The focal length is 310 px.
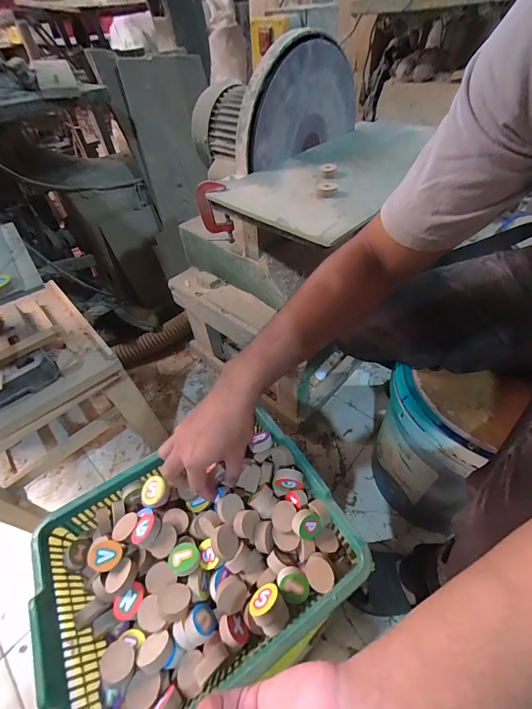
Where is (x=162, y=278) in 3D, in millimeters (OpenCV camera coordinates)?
(-393, -289, 1183)

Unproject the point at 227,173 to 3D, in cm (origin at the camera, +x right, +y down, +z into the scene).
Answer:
(-8.2, -38.7, 66.8)

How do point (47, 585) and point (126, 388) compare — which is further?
point (126, 388)

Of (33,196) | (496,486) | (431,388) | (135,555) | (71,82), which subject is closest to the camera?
(496,486)

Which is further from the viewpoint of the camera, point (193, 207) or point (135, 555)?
point (193, 207)

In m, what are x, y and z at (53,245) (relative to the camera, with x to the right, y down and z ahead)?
(-0.737, -0.380, 1.081)

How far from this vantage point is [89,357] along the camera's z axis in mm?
604

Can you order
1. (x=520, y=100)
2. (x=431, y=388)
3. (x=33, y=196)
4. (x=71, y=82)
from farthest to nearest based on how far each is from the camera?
(x=33, y=196), (x=71, y=82), (x=431, y=388), (x=520, y=100)

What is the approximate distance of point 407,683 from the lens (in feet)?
0.544

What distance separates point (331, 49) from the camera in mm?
532

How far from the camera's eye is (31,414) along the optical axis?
1.759 feet

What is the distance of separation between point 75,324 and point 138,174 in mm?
700

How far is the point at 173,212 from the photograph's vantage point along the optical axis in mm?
1149

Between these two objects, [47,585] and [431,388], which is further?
[431,388]

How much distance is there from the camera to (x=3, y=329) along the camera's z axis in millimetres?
597

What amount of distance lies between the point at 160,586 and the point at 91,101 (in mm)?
1111

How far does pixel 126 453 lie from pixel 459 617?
0.851m

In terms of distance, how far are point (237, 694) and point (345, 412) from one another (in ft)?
2.485

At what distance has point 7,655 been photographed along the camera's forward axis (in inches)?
23.51

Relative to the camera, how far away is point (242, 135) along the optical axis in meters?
0.507

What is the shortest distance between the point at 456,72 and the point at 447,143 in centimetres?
107.8

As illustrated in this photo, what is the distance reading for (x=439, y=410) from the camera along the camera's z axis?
465 millimetres

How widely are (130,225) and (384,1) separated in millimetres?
949
